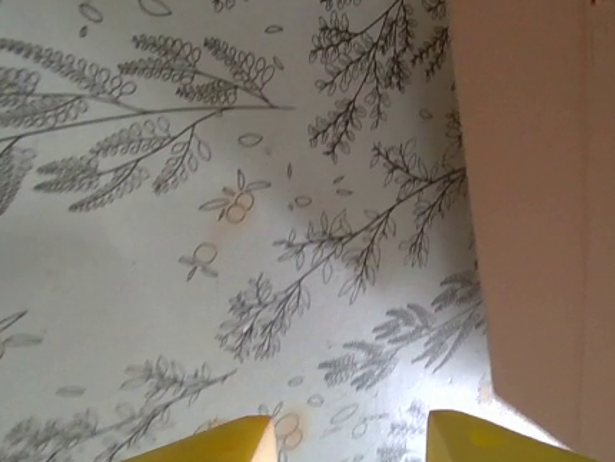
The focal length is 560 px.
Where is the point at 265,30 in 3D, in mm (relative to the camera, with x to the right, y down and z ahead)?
(-10, -49, 136)

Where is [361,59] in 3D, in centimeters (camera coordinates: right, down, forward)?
(1.5, -4.7, 15.4)

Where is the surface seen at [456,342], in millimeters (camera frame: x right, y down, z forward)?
(57, 43, 210)

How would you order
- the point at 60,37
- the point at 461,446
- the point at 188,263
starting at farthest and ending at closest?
the point at 188,263 > the point at 60,37 > the point at 461,446

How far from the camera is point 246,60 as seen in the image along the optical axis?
136 mm

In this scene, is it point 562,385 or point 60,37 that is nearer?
point 60,37

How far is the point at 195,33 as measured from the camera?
0.418 feet

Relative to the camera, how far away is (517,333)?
0.175 meters

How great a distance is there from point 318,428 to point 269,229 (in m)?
0.071

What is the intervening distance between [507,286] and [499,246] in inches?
0.57

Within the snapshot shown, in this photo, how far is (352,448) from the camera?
19.1 cm

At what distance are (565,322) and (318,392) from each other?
0.077 m

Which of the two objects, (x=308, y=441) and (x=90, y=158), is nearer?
(x=90, y=158)

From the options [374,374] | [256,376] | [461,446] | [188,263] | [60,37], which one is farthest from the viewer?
[374,374]

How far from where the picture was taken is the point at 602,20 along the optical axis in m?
0.102

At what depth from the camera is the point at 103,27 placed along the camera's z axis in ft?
0.383

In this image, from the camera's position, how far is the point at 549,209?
0.136 m

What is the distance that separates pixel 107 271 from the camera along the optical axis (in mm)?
129

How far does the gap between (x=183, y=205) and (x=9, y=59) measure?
0.046m

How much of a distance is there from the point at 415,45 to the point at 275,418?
0.119m

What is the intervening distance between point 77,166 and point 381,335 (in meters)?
0.109

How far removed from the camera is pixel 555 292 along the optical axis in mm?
148

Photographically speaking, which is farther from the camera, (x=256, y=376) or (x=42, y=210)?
(x=256, y=376)
